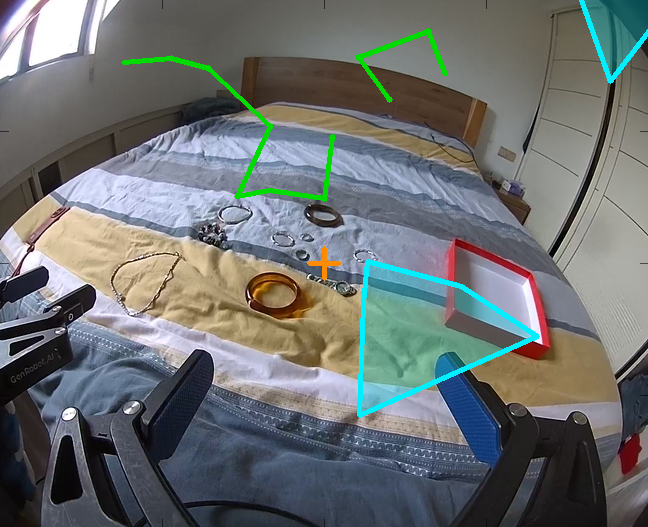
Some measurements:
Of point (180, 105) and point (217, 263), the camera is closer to point (217, 263).
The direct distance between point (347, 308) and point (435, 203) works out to 50.6 centimetres.
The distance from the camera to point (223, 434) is 18.6 centimetres.
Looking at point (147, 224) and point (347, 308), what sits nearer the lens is point (347, 308).
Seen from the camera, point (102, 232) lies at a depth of 38.9 centimetres.
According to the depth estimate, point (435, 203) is 69.3 centimetres from the camera.
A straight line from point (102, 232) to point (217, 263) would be 30.1 centimetres long.
